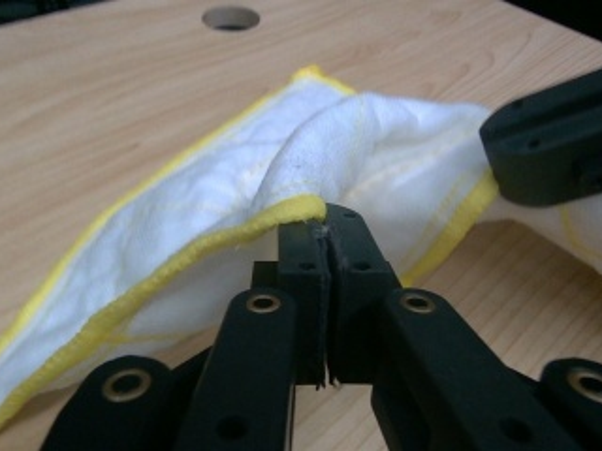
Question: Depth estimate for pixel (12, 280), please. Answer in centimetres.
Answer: 17.3

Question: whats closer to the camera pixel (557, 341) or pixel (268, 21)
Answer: pixel (557, 341)

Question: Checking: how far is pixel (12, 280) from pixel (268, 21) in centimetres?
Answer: 28.3

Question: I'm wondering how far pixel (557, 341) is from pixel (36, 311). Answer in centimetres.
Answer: 22.0

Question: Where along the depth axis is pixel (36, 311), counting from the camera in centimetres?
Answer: 16.0

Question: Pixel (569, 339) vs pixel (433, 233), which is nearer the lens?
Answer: pixel (433, 233)

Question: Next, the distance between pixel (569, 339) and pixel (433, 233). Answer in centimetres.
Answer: 8.7

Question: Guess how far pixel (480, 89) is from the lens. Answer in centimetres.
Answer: 30.7

